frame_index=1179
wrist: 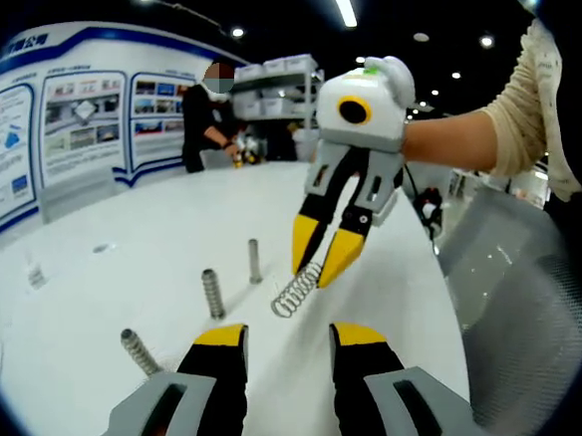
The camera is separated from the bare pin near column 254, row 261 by 24.5 cm.
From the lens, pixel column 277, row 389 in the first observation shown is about 12.4 cm away.
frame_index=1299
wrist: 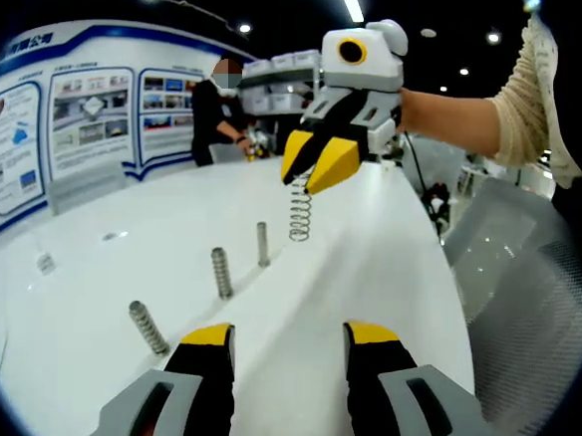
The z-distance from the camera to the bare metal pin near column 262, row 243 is 25.5 cm.
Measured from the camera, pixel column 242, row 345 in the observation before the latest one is 8.1 cm away.
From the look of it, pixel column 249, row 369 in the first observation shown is 14.0 cm from the camera.
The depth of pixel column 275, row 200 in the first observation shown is 61.2 cm.
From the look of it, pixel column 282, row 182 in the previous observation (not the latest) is 86.3 cm from the camera.
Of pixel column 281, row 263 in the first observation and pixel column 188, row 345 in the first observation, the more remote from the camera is pixel column 281, row 263 in the first observation.
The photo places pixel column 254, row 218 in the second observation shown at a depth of 42.1 cm.
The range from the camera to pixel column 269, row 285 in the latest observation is 23.2 cm.
